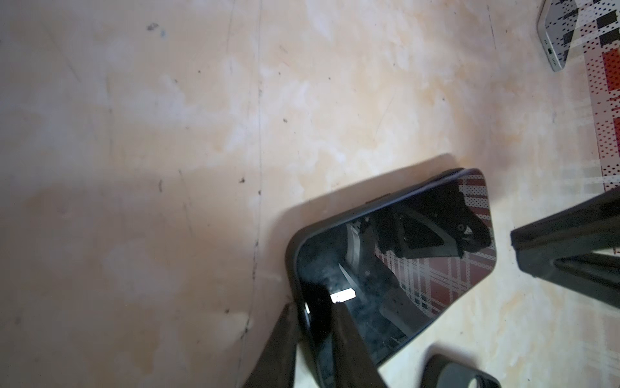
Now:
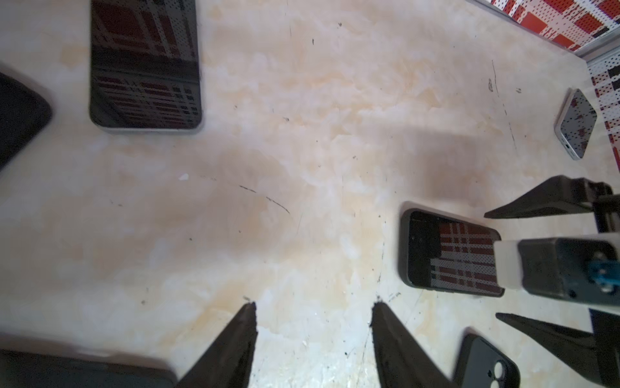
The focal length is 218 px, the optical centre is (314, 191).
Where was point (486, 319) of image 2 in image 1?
[455, 321]
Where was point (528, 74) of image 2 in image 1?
out of view
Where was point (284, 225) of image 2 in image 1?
out of view
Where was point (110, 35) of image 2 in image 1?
out of view
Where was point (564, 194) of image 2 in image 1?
moved
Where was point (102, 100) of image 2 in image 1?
out of view
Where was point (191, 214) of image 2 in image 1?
out of view
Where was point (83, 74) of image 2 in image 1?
out of view
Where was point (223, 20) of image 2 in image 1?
out of view
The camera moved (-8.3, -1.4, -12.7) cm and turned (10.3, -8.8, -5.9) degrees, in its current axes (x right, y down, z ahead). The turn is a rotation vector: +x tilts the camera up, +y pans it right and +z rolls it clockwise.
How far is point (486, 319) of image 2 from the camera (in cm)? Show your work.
Match in image 1: (455, 321)
Lens distortion: small, but non-square pixels can throw off triangulation
Estimated depth ≈ 24.9 cm
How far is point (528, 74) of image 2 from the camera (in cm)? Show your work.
Match in image 1: out of view, so can't triangulate
Estimated depth ≈ 39.2 cm
